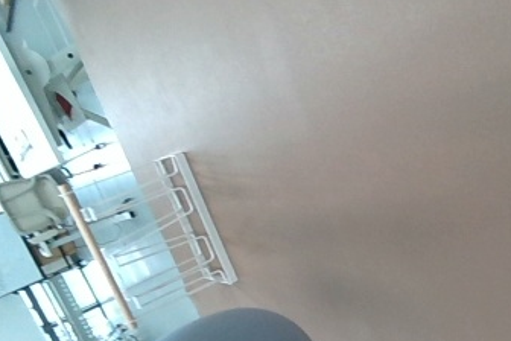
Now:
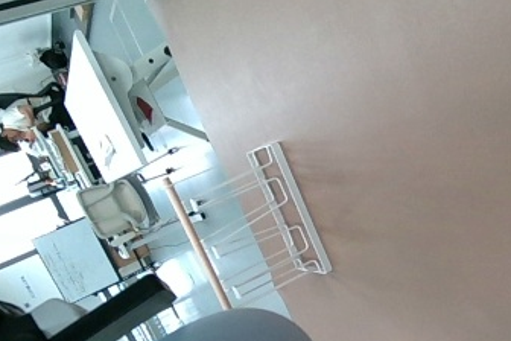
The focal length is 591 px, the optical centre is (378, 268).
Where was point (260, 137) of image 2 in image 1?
[166, 146]
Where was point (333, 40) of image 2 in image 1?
[226, 59]
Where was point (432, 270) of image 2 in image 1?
[324, 285]
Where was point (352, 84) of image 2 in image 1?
[244, 103]
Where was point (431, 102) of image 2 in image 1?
[313, 127]
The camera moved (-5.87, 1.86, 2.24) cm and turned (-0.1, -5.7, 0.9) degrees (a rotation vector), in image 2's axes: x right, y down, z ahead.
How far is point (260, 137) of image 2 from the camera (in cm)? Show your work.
In image 1: (166, 146)
Lens distortion: small
Without the rotation = (166, 146) rotated by (0.1, 5.7, -0.9) degrees = (228, 151)
Shift in x = 228 - 260 = -32 px
Pixels from centre = 228 - 378 = -150 px
Depth = (focal length * move right - pixels from centre * move ahead) / shift = (591 * (-5.87) - (-150) * 2.24) / (-32) = (-3469.17 - (-336)) / (-32) = -3133.17 / (-32) = 97.9 cm
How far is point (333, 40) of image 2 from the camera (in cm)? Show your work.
In image 1: (226, 59)
Lens distortion: small
Without the rotation = (226, 59) rotated by (0.1, 5.7, -0.9) degrees = (284, 64)
Shift in x = 284 - 333 = -49 px
Pixels from centre = 284 - 378 = -94 px
Depth = (focal length * move right - pixels from centre * move ahead) / shift = (591 * (-5.87) - (-94) * 2.24) / (-49) = (-3469.17 - (-210.56)) / (-49) = -3258.61 / (-49) = 66.5 cm
